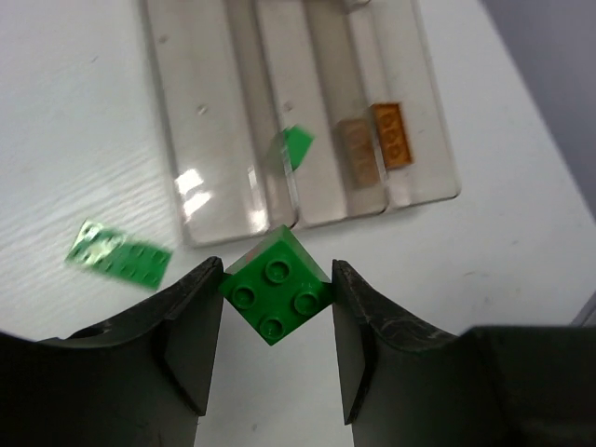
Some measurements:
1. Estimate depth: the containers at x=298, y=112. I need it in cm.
~33.6 centimeters
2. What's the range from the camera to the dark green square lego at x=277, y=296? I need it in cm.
~13.1 centimeters
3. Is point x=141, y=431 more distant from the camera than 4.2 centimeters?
yes
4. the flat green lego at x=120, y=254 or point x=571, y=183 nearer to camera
the flat green lego at x=120, y=254
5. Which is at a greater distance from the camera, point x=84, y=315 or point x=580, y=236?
point x=580, y=236
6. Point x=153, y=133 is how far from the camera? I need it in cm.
~28.6 centimeters
